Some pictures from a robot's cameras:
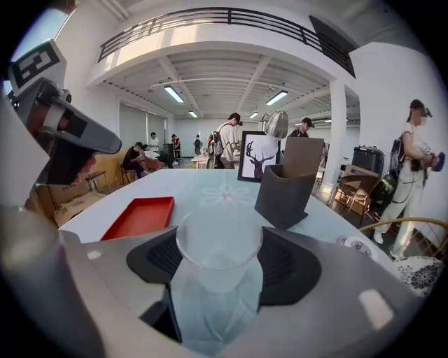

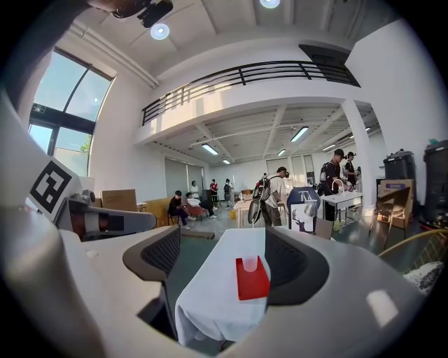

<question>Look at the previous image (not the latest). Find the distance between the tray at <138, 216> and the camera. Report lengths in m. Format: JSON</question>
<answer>{"value_m": 0.2}</answer>
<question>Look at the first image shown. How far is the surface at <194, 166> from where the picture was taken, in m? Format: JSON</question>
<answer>{"value_m": 3.4}</answer>
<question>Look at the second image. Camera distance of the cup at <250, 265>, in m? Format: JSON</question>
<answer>{"value_m": 0.3}</answer>
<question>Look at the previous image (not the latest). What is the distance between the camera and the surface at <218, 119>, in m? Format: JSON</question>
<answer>{"value_m": 4.6}</answer>
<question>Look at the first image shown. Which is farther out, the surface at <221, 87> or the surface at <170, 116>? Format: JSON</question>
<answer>{"value": "surface at <170, 116>"}</answer>
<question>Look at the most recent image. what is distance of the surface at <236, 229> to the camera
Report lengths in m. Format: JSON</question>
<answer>{"value_m": 0.7}</answer>
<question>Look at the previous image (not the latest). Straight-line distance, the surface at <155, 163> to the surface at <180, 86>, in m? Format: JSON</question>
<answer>{"value_m": 2.5}</answer>
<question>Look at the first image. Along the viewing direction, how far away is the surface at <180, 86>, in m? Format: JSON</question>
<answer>{"value_m": 2.3}</answer>
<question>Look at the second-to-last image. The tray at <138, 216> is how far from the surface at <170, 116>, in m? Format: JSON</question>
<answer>{"value_m": 5.8}</answer>
